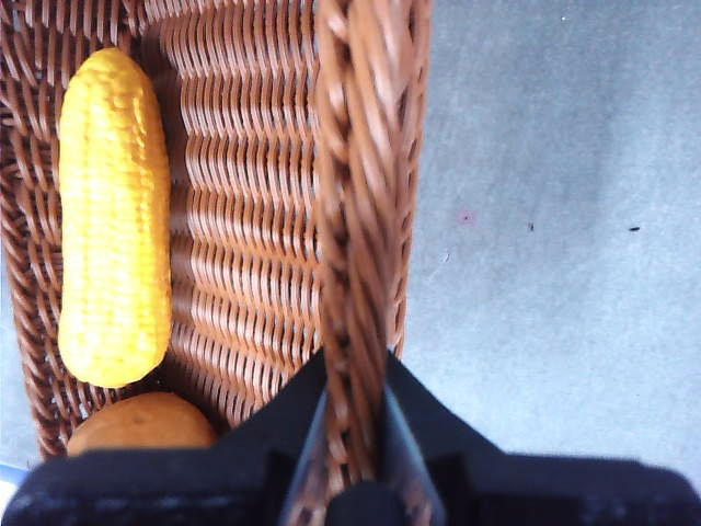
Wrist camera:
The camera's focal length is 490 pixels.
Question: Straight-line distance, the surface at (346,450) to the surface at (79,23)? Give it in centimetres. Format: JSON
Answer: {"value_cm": 21.6}

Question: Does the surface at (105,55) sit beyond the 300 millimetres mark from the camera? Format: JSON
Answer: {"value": false}

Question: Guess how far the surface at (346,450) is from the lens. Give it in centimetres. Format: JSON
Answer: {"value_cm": 11.0}

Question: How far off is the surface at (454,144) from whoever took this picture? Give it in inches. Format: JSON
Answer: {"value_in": 11.5}

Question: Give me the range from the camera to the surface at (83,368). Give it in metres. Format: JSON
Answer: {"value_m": 0.201}

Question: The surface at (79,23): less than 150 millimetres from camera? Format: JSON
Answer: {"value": false}

